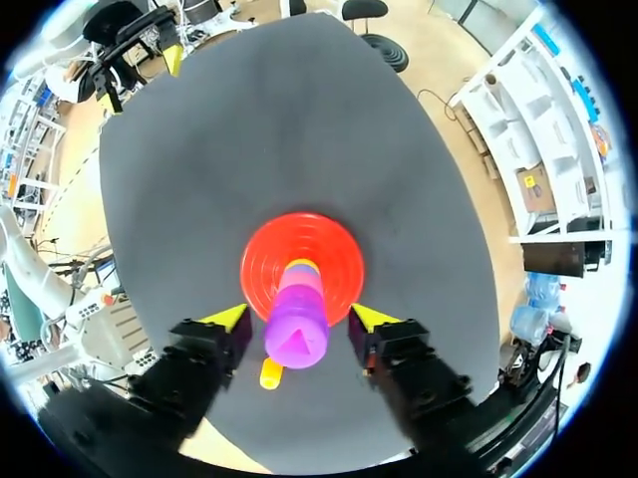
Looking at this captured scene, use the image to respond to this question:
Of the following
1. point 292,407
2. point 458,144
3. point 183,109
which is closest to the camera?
point 292,407

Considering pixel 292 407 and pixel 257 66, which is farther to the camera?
pixel 257 66

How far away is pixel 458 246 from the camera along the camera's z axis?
11.68 inches

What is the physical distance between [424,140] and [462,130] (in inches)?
50.78

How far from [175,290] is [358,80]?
493 mm

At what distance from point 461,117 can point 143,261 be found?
1.80 m

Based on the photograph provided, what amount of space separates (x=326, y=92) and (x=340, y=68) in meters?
0.07

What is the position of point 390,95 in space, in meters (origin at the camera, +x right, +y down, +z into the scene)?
(0.153, -0.253, 0.305)

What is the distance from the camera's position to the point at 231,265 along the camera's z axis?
298 mm

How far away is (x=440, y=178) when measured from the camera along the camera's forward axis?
0.987 ft

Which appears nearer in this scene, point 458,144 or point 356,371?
point 356,371

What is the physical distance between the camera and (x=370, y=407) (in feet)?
0.93

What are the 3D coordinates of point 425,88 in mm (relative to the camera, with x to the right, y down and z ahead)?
(848, -1038, 1069)

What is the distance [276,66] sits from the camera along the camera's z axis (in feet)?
1.01

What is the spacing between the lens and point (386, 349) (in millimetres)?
82

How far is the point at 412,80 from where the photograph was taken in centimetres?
107.2

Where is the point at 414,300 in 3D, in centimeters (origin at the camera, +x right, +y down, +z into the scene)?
(17.1, 10.9, 29.4)

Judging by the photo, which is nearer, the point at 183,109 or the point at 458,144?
the point at 183,109

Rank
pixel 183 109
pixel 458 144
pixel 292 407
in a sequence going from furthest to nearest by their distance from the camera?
pixel 458 144 > pixel 183 109 > pixel 292 407

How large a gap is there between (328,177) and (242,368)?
1.120 ft

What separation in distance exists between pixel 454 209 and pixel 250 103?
15.61 inches

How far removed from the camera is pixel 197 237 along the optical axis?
0.30 m

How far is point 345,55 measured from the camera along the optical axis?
308 mm
